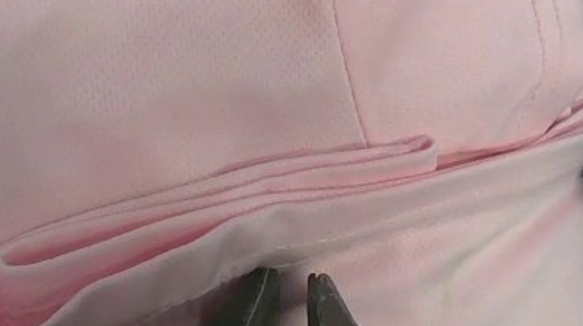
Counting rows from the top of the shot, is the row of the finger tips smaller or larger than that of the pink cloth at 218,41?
The row number is larger for the finger tips.
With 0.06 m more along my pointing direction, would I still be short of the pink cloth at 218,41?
nope
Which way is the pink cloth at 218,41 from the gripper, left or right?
My answer: left.
